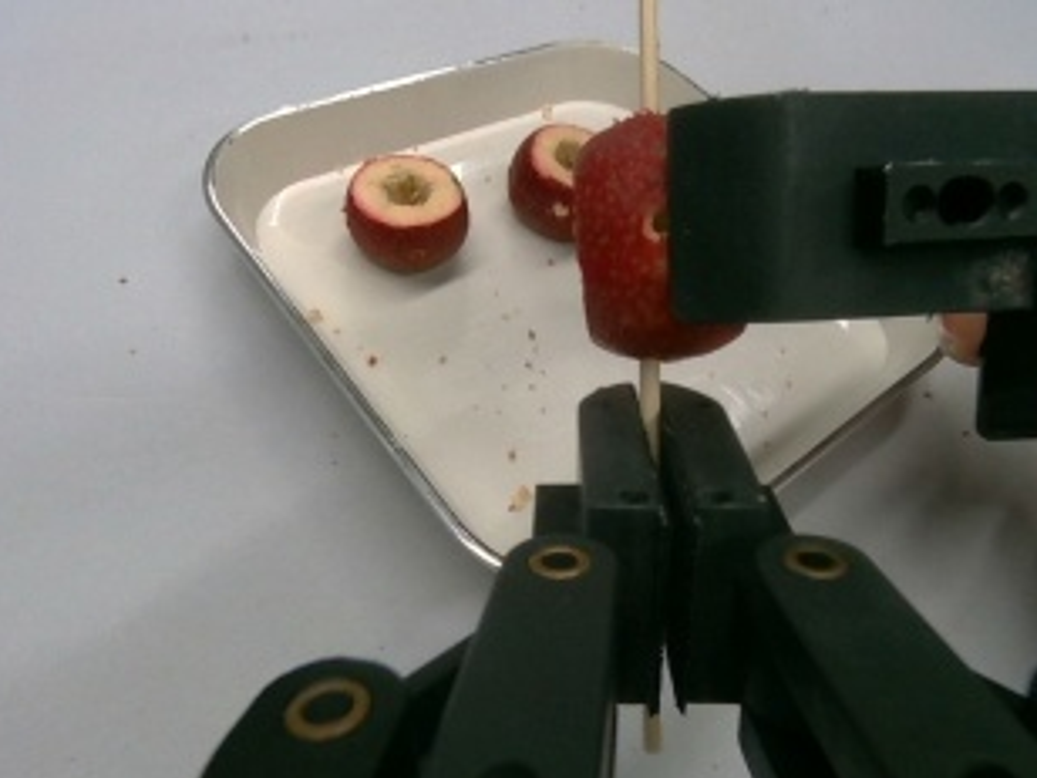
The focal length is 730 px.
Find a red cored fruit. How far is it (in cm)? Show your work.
Location: (621, 173)
Edge pixels: (595, 140), (676, 358)
Span in the image = √((676 - 595)² + (358 - 140)²) = 233 px
Real span ≈ 2.6 cm
Distance = focal length × real span / span in the image = 730 × 2.6 / 233 = 8.1 cm
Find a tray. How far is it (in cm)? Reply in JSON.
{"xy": [456, 351], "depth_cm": 17.1}
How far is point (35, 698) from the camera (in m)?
0.117
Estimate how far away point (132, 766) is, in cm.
11.4
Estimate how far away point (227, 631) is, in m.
0.128
